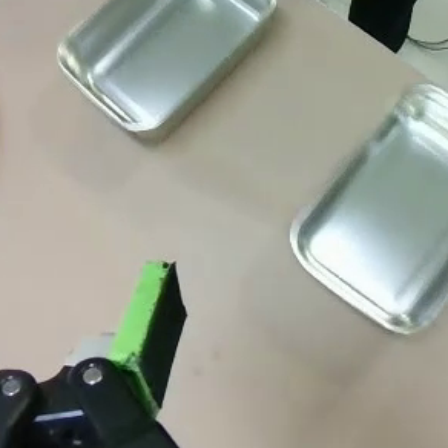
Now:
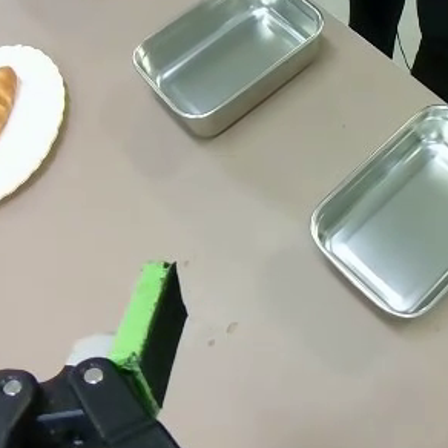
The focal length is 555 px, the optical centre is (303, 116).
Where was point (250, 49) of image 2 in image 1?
[191, 28]
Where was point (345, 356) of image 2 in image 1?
[345, 370]
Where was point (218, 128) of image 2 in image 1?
[170, 128]
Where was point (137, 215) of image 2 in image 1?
[92, 241]
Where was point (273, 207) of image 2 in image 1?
[243, 214]
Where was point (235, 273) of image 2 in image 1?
[212, 295]
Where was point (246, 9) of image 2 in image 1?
out of view
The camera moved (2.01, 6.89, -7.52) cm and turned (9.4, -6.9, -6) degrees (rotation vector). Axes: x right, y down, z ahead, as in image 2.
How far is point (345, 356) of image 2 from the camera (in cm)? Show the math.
Match in image 1: (345, 370)
Lens distortion: too large to triangulate
Depth by eye: about 44.8 cm
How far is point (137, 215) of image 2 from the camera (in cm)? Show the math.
Match in image 1: (92, 241)
Lens distortion: too large to triangulate
Depth by eye: about 52.5 cm
